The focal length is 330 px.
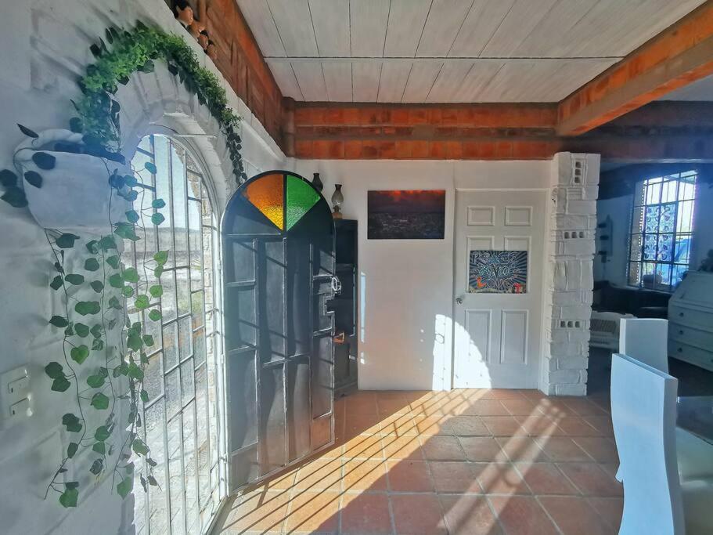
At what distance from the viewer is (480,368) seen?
3.47 m

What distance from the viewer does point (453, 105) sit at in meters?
3.14

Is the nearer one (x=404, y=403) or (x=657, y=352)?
(x=657, y=352)

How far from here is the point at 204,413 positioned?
6.22 feet

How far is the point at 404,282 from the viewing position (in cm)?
338

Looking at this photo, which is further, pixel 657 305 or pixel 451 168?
pixel 657 305

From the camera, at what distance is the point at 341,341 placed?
324cm

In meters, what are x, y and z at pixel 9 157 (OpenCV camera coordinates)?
(-0.67, -0.21, 0.64)

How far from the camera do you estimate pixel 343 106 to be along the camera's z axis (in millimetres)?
3123

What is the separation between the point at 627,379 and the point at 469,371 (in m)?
2.19

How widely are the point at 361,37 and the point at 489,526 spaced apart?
2944 mm

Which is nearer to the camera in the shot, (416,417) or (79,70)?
(79,70)

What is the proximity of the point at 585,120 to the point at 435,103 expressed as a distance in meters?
1.26

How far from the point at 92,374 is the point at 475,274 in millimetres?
3184

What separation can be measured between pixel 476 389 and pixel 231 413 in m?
2.52

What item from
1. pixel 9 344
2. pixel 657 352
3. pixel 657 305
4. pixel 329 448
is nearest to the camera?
pixel 9 344

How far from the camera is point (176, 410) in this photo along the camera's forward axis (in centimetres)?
154

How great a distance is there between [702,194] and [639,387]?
5003 millimetres

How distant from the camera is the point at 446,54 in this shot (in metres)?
2.21

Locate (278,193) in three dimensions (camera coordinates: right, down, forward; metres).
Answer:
(-0.48, -0.45, 2.04)

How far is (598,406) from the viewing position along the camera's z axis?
10.3 feet

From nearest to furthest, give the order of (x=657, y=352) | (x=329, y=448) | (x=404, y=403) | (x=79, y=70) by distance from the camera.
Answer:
1. (x=79, y=70)
2. (x=657, y=352)
3. (x=329, y=448)
4. (x=404, y=403)

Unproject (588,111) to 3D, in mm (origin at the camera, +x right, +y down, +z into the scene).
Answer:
(1884, -1266, 2701)
